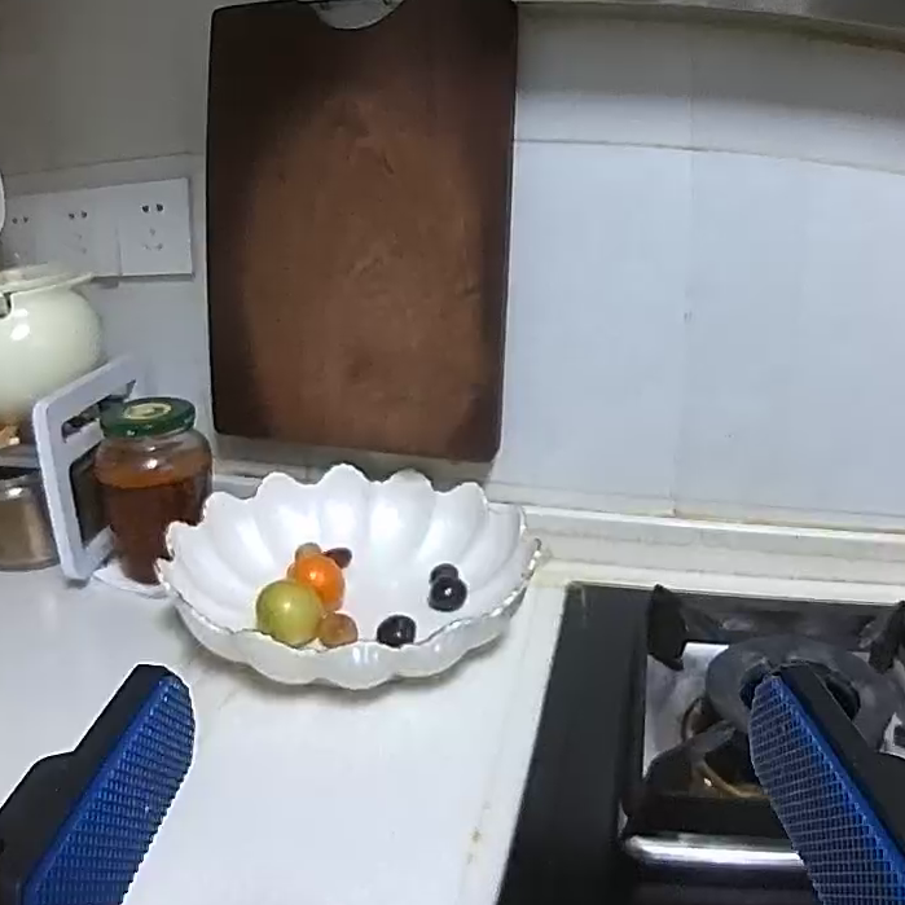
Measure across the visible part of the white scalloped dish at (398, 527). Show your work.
Real size: about 27.5 cm
Opposite edges: (160, 562), (524, 591)
Apparent size = sqrt((524 - 160)^2 + (591 - 562)^2) = 365 px
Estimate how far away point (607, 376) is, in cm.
66.7
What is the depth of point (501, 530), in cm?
64.7
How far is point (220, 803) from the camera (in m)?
0.42
